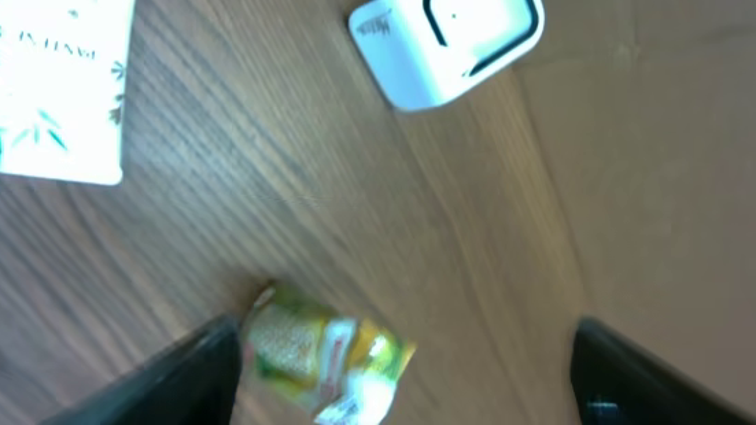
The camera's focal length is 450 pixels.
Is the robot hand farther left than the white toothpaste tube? Nope
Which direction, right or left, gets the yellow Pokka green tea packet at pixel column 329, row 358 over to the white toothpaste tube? Left
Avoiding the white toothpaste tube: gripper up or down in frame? Down
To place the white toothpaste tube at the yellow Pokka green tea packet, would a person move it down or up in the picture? Down
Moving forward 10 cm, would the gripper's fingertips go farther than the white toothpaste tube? Nope
